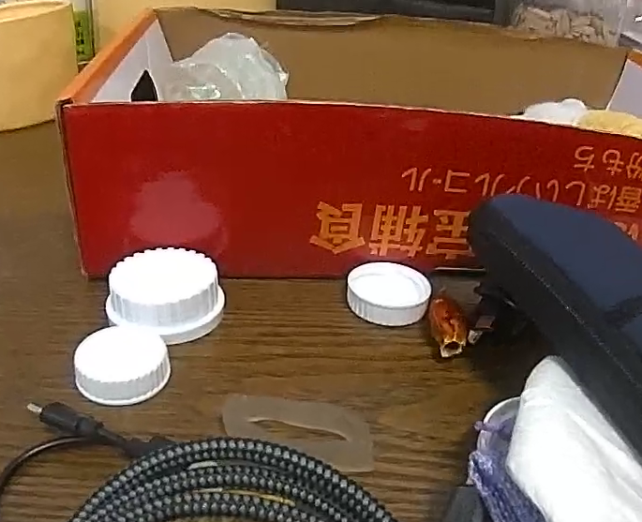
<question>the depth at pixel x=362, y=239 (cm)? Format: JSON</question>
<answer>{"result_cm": 25.6}</answer>
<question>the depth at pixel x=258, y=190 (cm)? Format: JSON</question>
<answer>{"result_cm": 24.3}</answer>
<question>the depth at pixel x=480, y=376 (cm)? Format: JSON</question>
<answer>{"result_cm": 22.1}</answer>
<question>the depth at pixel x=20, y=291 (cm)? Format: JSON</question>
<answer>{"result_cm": 25.1}</answer>
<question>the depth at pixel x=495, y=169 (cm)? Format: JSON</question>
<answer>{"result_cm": 24.4}</answer>
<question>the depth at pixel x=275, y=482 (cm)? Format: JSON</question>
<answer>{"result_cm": 15.0}</answer>
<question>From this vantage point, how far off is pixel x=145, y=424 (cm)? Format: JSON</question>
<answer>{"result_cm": 19.1}</answer>
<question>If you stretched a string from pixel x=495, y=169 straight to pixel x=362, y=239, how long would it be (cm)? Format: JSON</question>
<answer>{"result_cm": 5.5}</answer>
